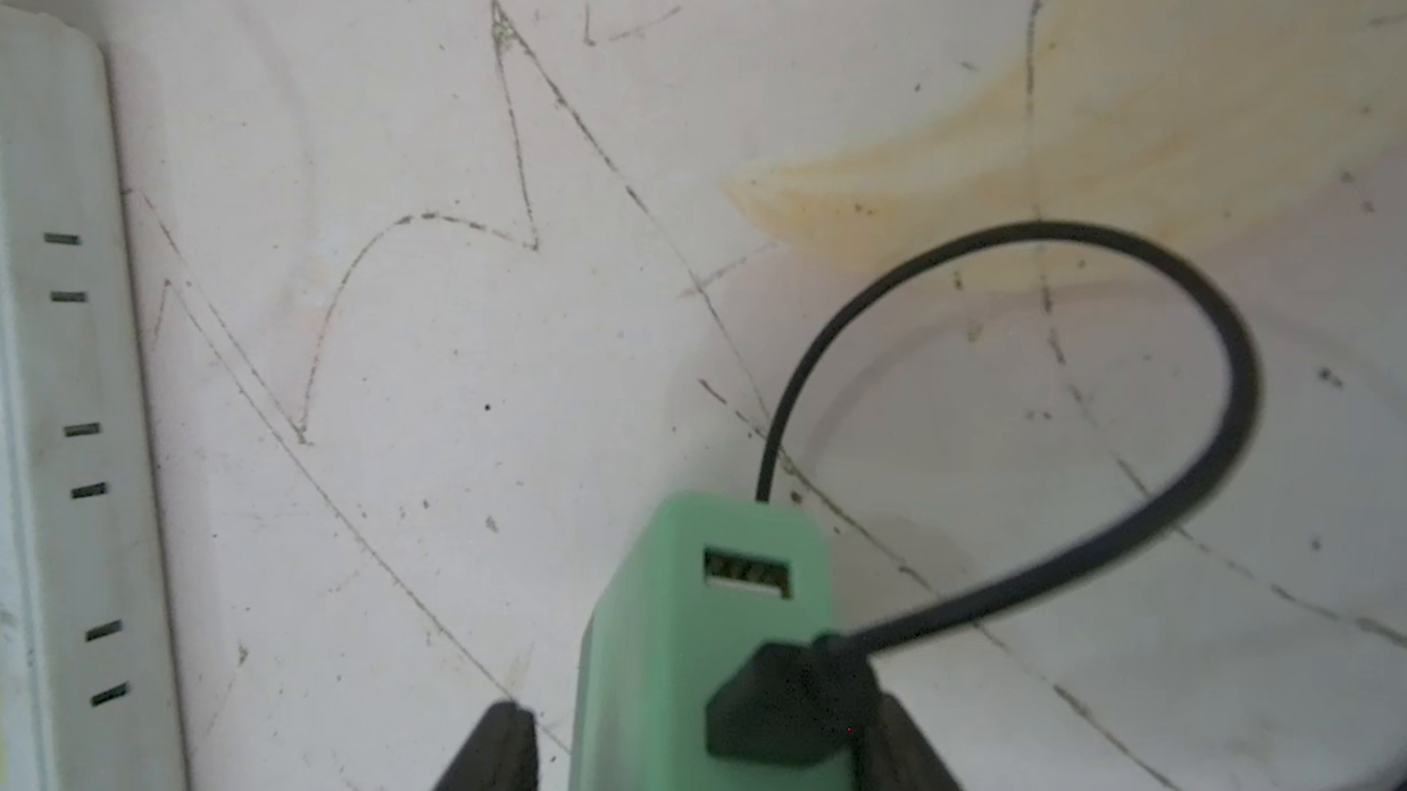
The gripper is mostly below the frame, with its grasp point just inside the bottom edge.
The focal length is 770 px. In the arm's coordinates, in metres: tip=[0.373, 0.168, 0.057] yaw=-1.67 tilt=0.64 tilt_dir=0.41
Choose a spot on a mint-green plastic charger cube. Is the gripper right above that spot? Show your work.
Mint-green plastic charger cube: pixel (652, 697)
Spot straight below the gripper: (687, 743)
Error right in the picture ≈ 0.002 m
Error up in the picture ≈ 0.010 m
Picture right, in the arm's axes = (cos(yaw), sin(yaw)) = (cos(-1.67), sin(-1.67)) = (-0.099, -0.995)
Picture up, in the arm's axes = (-sin(yaw), cos(yaw)) = (0.995, -0.099)
Move = error right × picture right + error up × picture up = 0.002 × (-0.099, -0.995) + 0.010 × (0.995, -0.099) = (0.010, -0.003) m
Target = tip + move = (0.373, 0.168) + (0.010, -0.003) = (0.383, 0.165) m
Length of the move = √(0.010² + (-0.003)²) = 0.010 m
Lined up (within 0.02 m)? 0.010 < 0.02, so yes
